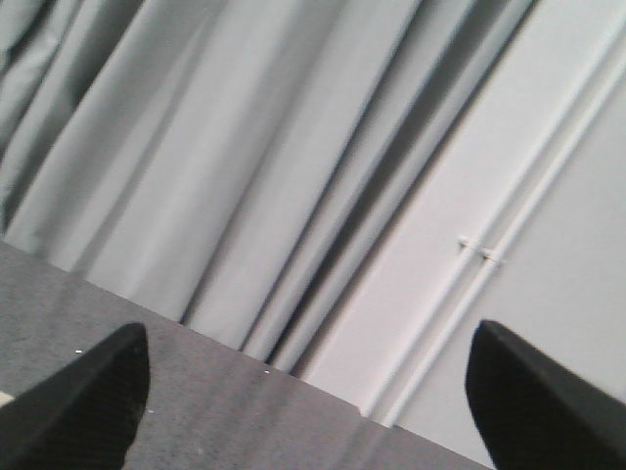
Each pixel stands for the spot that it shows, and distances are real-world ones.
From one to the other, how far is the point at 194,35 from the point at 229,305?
423mm

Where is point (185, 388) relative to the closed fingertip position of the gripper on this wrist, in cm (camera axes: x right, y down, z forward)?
(-16.8, 17.7, 49.9)

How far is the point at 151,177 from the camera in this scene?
29.71 inches

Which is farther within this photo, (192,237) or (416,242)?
(416,242)

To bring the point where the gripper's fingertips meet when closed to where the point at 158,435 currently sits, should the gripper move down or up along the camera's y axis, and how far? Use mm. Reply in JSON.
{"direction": "down", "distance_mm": 190}

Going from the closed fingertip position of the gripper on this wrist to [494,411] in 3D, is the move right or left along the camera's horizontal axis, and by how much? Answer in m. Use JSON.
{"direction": "right", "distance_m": 0.037}

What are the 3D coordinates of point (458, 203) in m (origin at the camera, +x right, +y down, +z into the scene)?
(0.238, -0.036, 0.806)

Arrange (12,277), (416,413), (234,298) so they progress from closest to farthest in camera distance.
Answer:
(12,277) < (234,298) < (416,413)

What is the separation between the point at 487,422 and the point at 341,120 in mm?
674

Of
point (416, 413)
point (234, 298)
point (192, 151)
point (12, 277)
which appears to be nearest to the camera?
point (12, 277)

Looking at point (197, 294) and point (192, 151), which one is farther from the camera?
point (197, 294)

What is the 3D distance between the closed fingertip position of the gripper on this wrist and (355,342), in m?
0.732

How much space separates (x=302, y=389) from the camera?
79.5 centimetres

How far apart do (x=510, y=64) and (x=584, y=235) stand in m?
0.319

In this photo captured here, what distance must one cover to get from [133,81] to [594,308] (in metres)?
0.850

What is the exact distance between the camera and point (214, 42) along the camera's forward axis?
72.2 cm

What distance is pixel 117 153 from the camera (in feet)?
2.436

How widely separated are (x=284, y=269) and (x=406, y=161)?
27.0 cm

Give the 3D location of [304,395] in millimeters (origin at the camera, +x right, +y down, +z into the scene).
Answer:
(-19, 277, 781)

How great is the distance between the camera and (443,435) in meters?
0.880

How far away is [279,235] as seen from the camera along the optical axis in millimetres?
775

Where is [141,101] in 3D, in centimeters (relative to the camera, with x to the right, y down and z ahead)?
(-26.5, -18.6, 72.8)

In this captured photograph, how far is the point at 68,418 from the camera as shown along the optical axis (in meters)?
0.078

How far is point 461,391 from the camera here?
86.7 centimetres

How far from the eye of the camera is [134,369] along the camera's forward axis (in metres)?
0.103

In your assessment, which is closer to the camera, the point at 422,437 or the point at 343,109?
the point at 343,109

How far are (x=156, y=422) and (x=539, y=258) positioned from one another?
661mm
